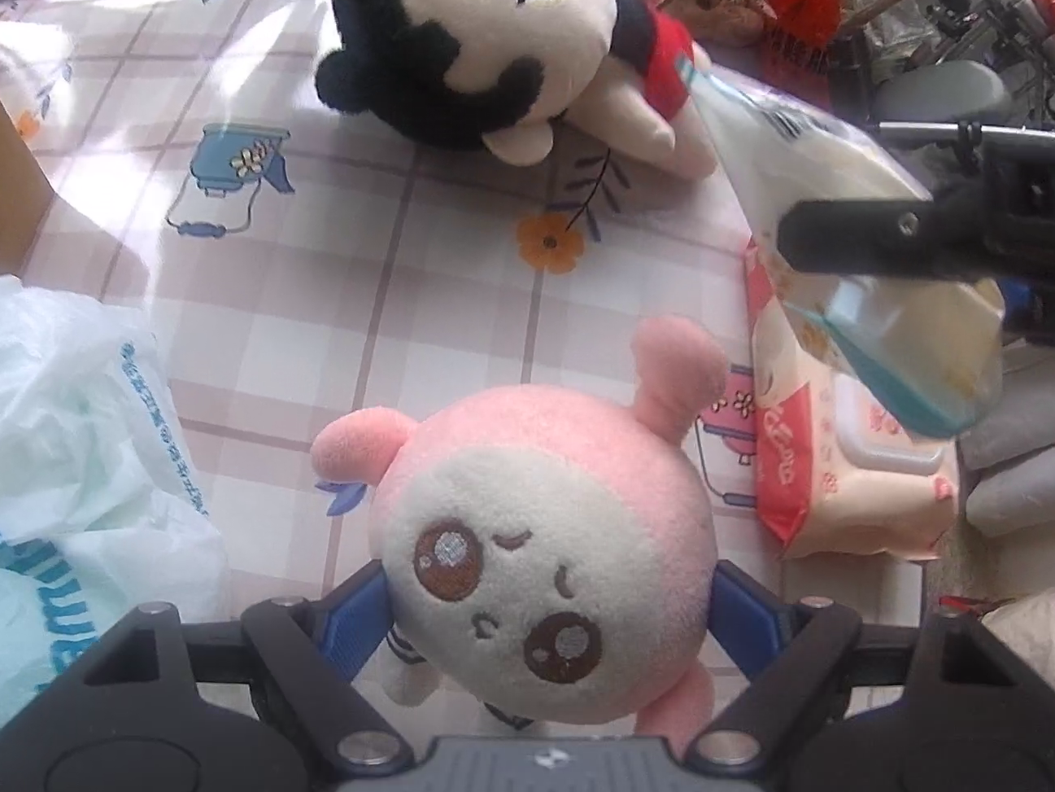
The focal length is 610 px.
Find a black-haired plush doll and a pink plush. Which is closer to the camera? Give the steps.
Black-haired plush doll: at (483, 26), depth ≈ 21.9 cm
Pink plush: at (542, 522), depth ≈ 11.9 cm
Depths: 11.9 < 21.9
Closer: pink plush
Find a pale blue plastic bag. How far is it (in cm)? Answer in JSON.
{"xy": [49, 504], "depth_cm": 13.0}
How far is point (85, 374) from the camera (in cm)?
15.9
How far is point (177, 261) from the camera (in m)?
0.252
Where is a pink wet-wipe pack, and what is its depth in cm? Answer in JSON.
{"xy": [844, 482], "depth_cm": 26.5}
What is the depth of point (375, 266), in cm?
27.9
